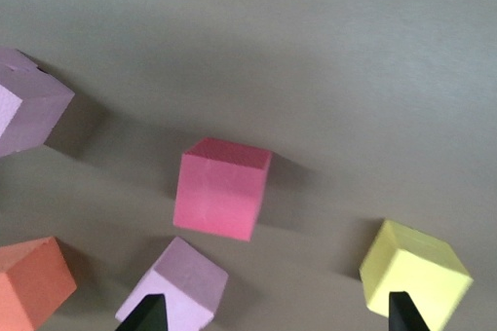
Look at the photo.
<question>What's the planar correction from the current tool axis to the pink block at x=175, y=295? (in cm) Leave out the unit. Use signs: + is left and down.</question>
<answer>9.1, 6.6</answer>
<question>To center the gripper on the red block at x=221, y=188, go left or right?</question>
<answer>left</answer>
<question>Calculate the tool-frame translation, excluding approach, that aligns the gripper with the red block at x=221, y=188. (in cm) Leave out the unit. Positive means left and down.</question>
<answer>4.8, -2.6</answer>
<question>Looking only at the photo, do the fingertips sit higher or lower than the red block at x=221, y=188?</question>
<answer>lower</answer>
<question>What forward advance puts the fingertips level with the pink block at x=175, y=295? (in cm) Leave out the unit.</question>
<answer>13.4</answer>
